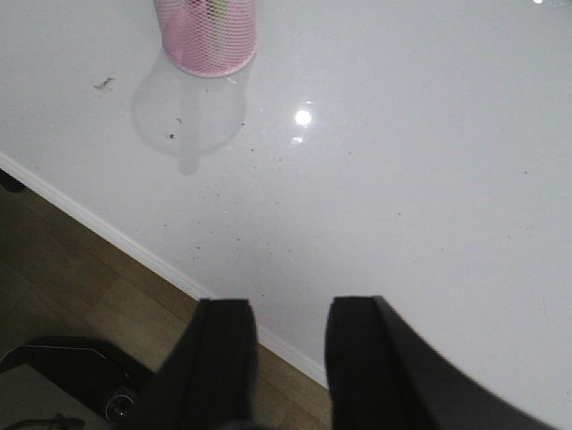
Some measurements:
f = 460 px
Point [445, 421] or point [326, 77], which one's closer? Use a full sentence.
Between point [326, 77] and point [445, 421], the one that comes first in depth is point [445, 421].
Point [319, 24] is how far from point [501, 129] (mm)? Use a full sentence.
distance from point [501, 129] to point [319, 24] is roughly 182 mm
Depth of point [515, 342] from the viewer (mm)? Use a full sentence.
The distance between the lens and point [515, 342] is 328 mm.
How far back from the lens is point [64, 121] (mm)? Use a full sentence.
From the lens, point [64, 121] is about 367 mm away.
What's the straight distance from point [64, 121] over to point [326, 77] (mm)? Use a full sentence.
The straight-line distance between point [64, 121] and point [326, 77] is 218 mm.
